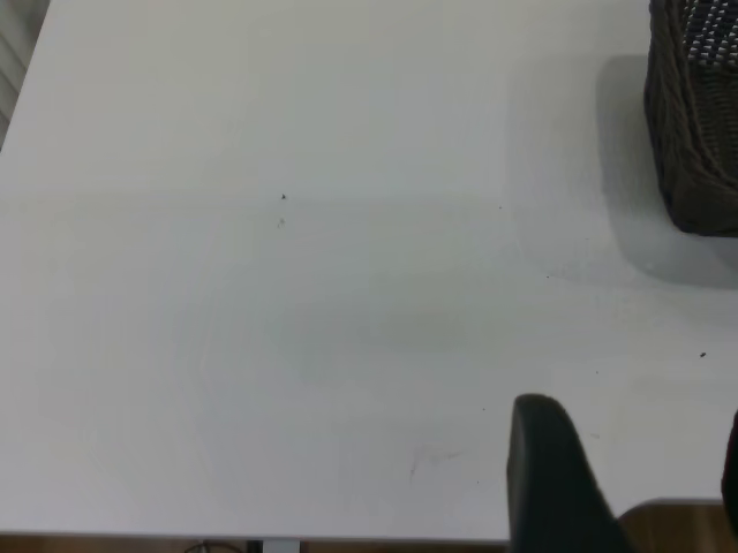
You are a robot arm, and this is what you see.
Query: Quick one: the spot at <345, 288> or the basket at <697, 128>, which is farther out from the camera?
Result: The spot at <345, 288>.
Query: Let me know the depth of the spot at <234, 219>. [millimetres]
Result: Around 495 mm.
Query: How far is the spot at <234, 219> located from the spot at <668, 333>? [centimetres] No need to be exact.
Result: Around 30 cm.
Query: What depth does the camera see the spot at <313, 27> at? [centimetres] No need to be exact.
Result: Around 58 cm.
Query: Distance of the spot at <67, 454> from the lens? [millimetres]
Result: Around 424 mm.
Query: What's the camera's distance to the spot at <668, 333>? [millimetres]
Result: Around 455 mm.
